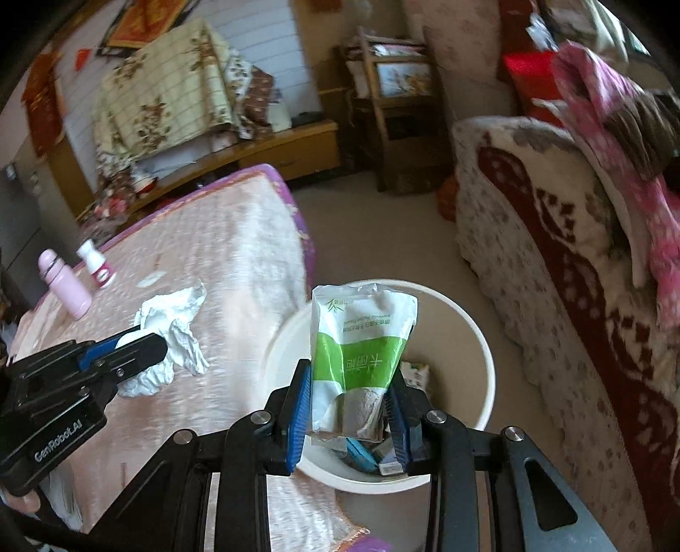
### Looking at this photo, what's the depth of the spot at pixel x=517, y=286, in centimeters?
The depth is 50.5 cm.

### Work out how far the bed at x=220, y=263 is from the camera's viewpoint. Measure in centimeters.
Around 32.2 cm.

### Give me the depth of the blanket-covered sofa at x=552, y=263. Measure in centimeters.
Maybe 33.9 cm.

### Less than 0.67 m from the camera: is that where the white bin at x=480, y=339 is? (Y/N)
Y

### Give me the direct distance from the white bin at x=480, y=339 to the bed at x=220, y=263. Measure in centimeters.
It comes to 33.8 cm.

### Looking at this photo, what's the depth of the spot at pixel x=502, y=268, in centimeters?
That's 56.1 cm.

